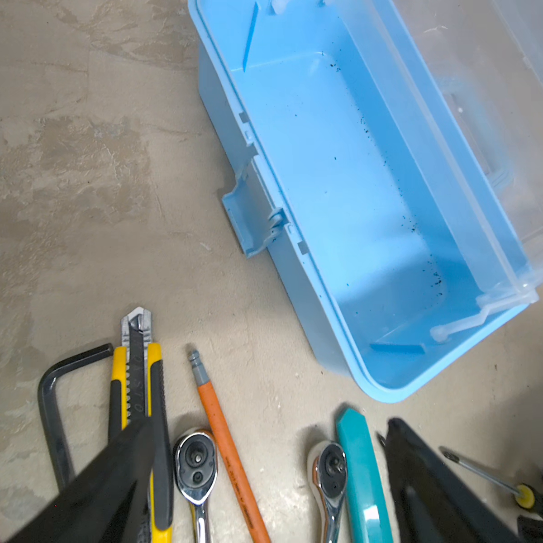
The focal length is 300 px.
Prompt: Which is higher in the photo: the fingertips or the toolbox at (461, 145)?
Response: the toolbox at (461, 145)

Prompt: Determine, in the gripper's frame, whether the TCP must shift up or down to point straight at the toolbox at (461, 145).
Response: up

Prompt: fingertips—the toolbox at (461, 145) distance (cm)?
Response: 22.8 centimetres

